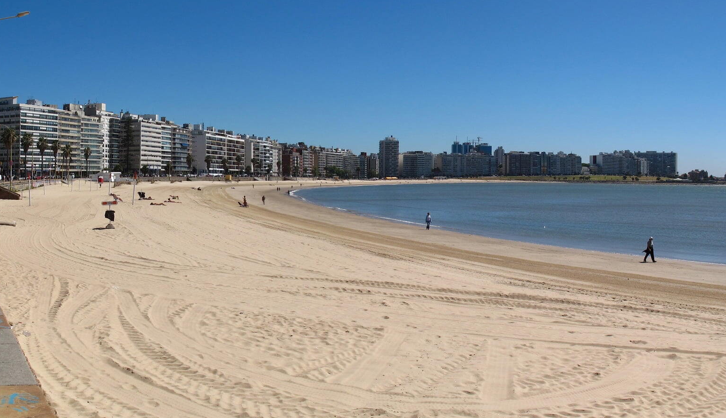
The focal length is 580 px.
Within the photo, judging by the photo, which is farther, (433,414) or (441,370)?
(441,370)

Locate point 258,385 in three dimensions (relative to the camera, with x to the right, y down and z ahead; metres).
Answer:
(-1.06, 1.79, 5.86)

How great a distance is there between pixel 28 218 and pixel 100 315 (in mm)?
18917

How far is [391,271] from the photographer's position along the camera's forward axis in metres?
15.0

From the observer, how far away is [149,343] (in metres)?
7.22

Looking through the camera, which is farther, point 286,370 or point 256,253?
point 256,253

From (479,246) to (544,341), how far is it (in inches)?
701

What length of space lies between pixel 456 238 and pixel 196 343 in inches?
895

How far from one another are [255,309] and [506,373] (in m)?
4.39

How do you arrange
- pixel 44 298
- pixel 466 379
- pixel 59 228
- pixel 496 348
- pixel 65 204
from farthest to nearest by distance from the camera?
1. pixel 65 204
2. pixel 59 228
3. pixel 44 298
4. pixel 496 348
5. pixel 466 379

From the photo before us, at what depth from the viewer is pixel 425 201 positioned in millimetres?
78626

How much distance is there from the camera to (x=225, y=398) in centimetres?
545

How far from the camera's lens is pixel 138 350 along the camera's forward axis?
6892 mm

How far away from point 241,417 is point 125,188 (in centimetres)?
7489

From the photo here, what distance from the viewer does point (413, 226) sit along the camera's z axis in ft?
119

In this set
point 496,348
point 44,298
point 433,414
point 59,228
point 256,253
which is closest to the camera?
point 433,414

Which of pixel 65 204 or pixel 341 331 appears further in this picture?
pixel 65 204

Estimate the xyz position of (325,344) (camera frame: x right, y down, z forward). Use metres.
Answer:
(-0.48, 1.76, 7.51)

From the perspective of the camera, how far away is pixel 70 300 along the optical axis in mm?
9412

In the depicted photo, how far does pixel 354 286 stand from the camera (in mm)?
12232

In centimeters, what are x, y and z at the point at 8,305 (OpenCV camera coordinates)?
(-540, 148, 886)

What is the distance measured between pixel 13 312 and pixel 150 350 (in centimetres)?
297

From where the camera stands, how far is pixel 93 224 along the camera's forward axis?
23328mm
